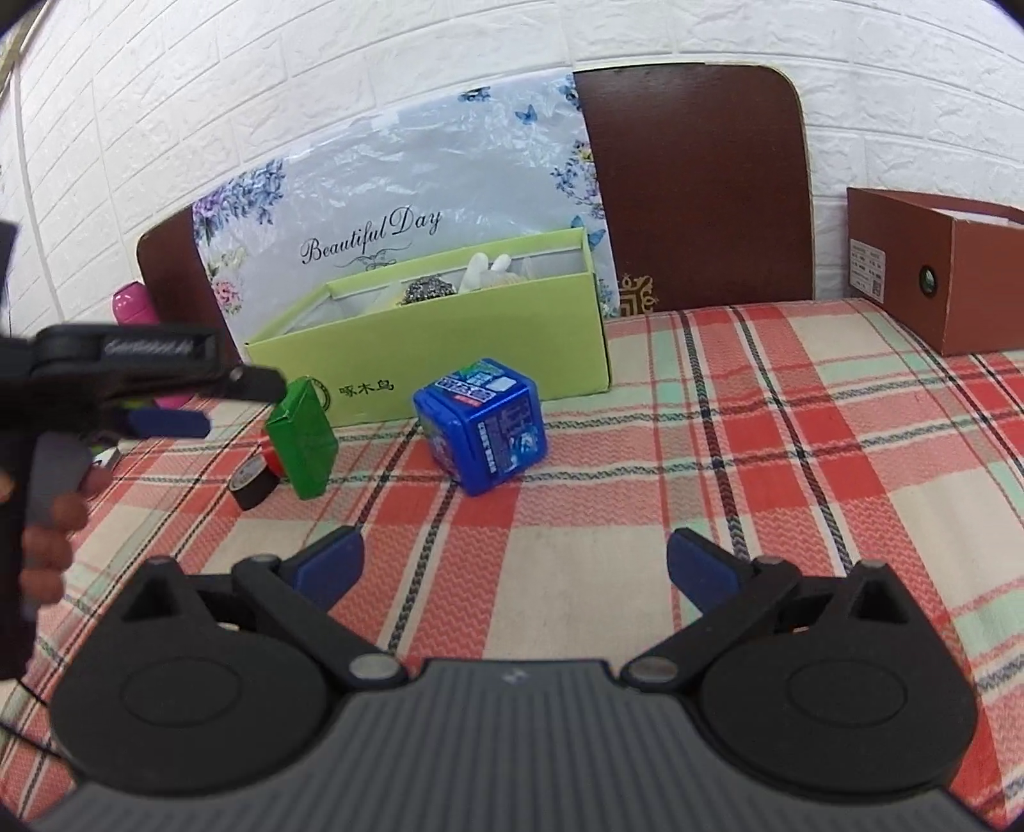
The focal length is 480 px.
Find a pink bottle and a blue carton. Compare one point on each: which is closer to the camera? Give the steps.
Pink bottle: at (133, 304), depth ≈ 48.8 cm
Blue carton: at (481, 420), depth ≈ 24.9 cm
Comparison: 24.9 < 48.8
Answer: blue carton
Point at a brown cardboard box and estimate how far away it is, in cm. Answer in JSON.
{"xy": [901, 255], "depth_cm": 28.5}
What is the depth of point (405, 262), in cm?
45.0
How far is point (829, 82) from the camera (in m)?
0.307
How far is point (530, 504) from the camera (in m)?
0.254
